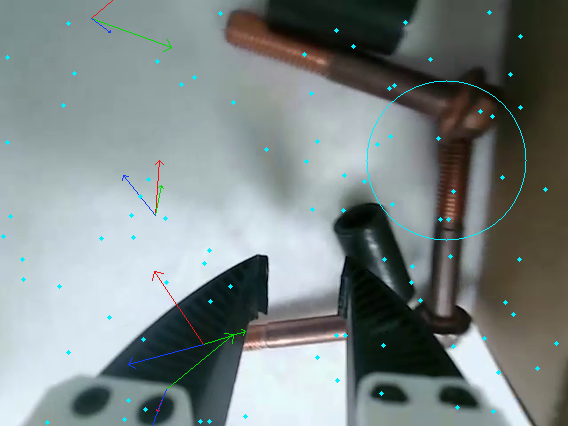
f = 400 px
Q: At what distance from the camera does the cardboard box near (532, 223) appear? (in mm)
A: 110 mm.
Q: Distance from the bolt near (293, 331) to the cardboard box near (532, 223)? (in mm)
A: About 87 mm.
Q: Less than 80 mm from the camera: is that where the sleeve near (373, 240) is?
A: no
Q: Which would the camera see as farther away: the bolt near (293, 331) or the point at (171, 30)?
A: It's the bolt near (293, 331).
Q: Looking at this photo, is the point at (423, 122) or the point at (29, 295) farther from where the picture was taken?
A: The point at (29, 295), I'd say.
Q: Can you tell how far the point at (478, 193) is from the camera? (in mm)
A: About 133 mm.
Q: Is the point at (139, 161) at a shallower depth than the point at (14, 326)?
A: yes
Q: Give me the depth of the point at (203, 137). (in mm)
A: Somewhere near 126 mm.
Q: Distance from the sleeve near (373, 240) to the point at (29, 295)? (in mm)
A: ~130 mm
